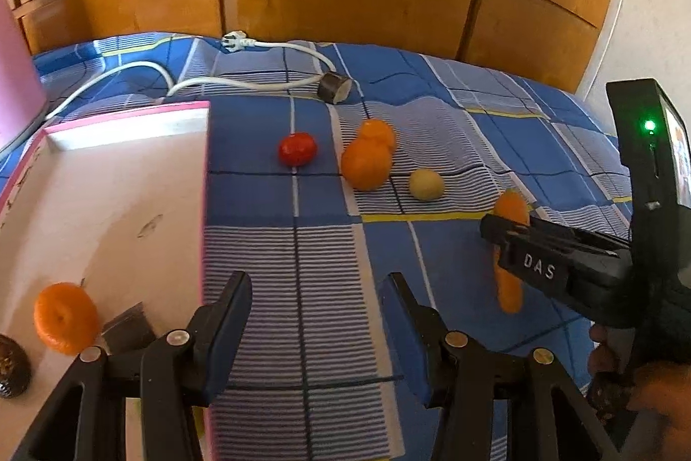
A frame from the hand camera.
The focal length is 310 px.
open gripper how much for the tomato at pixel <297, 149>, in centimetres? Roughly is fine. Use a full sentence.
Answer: A grasp on the tomato at pixel <297, 149> requires a jaw opening of about 3 centimetres.
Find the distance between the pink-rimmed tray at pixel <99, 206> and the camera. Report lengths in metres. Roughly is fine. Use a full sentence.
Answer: The camera sees the pink-rimmed tray at pixel <99, 206> at a depth of 0.19 metres.
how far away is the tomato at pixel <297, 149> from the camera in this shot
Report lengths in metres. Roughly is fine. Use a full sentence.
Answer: Along the camera's viewing axis, the tomato at pixel <297, 149> is 0.23 metres out.
